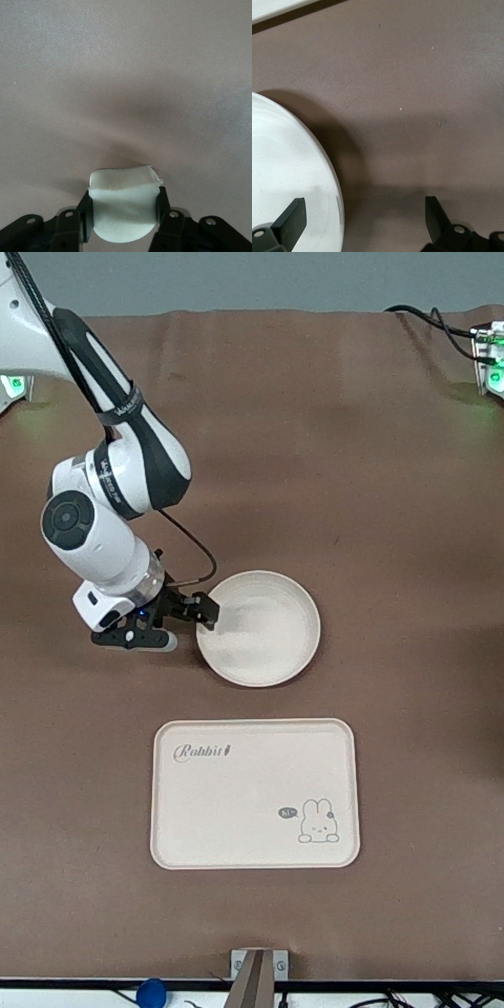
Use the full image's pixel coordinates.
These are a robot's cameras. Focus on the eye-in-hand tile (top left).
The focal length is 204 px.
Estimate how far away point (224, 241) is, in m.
0.093
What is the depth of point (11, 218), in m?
0.170
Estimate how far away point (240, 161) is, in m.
0.165
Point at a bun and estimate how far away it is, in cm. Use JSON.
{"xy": [125, 205], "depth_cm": 13.6}
